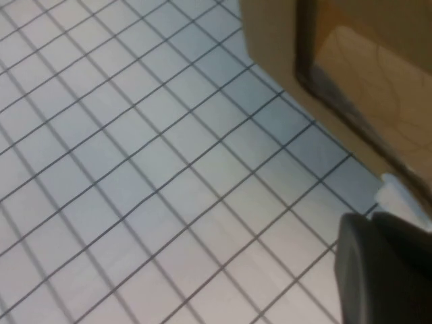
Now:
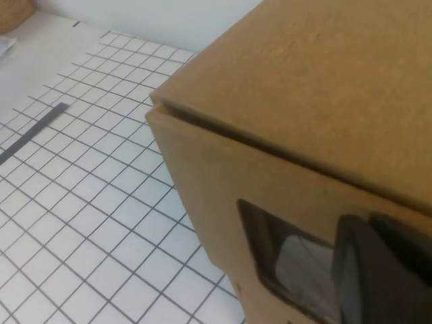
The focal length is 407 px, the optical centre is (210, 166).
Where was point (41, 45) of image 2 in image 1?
out of view
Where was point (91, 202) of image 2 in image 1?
out of view
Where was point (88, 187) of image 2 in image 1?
out of view
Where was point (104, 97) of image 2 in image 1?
out of view
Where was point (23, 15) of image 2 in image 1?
out of view
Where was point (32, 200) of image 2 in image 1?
out of view
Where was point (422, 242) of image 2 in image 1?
on the gripper
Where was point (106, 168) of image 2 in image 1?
out of view
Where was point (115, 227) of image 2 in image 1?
out of view
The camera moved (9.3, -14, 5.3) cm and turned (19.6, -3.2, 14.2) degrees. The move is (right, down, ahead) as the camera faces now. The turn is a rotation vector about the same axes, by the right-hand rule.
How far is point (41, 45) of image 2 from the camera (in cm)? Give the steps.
In image 1: out of view, so can't triangulate
Depth ≈ 104.7 cm
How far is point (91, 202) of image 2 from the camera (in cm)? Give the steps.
In image 1: out of view, so can't triangulate
Depth ≈ 58.1 cm
